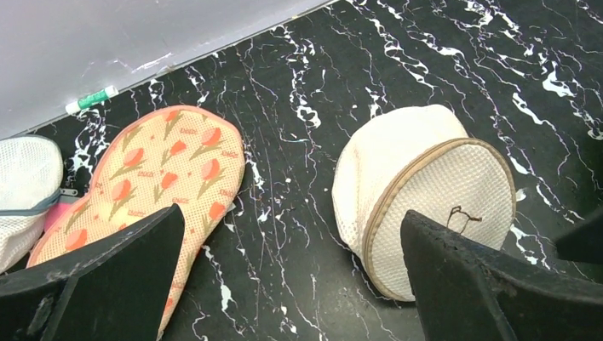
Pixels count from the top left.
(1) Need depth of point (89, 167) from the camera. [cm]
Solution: Roughly 51 centimetres from the viewpoint.
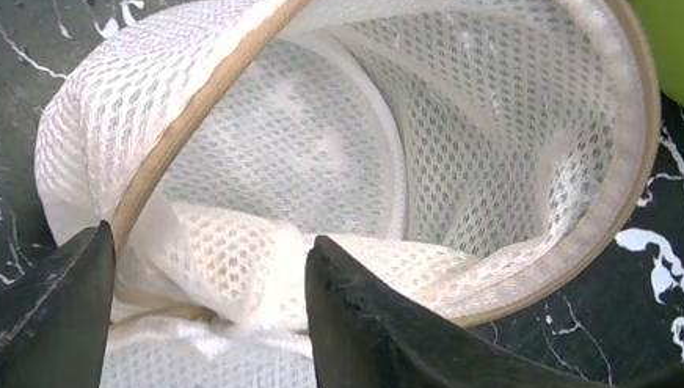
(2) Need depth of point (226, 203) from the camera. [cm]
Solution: Roughly 30 centimetres from the viewpoint.
